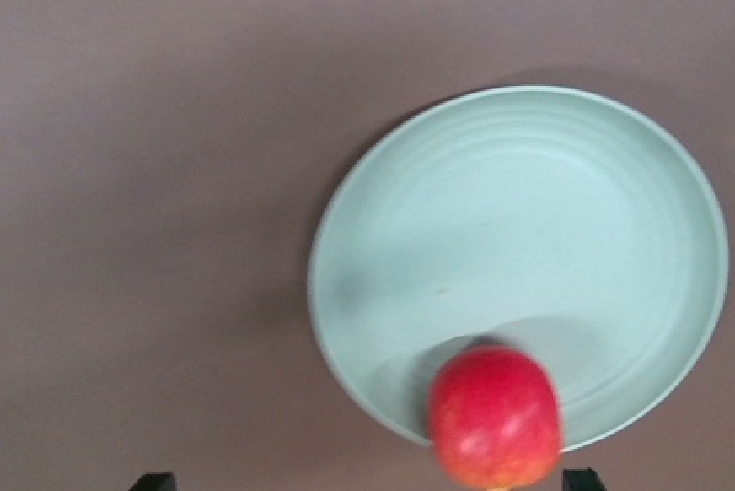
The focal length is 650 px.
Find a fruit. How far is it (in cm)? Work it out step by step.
Pixel: (494, 409)
Opposite edges: (441, 367), (547, 474)
Span in pixels = sqrt((547 - 441)**2 + (474 - 367)**2) = 151 px
Real span ~ 8.2 cm
Distance from the camera = focal length * real span / span in pixels = 650 * 8.2 / 151 = 35.3 cm
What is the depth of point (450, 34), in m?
0.331
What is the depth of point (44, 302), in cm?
39.2
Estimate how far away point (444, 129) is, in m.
0.343
